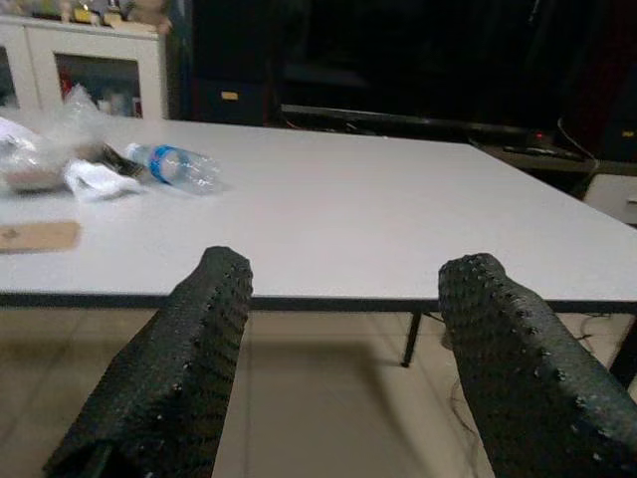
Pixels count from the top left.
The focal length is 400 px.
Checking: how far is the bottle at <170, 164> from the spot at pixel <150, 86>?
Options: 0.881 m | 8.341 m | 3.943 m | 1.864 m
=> 0.881 m
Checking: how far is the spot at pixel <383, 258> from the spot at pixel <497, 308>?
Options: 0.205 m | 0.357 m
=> 0.357 m
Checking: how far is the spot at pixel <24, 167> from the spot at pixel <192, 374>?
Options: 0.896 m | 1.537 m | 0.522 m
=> 0.522 m
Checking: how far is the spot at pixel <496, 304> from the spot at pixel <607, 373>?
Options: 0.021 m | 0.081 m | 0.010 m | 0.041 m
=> 0.021 m
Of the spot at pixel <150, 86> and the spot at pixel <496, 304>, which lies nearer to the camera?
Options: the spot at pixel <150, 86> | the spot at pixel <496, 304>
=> the spot at pixel <496, 304>
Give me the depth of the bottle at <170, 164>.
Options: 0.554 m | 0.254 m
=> 0.554 m
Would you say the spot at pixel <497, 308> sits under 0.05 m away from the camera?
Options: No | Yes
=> No
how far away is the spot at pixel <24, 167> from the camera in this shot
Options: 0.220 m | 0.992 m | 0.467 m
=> 0.467 m
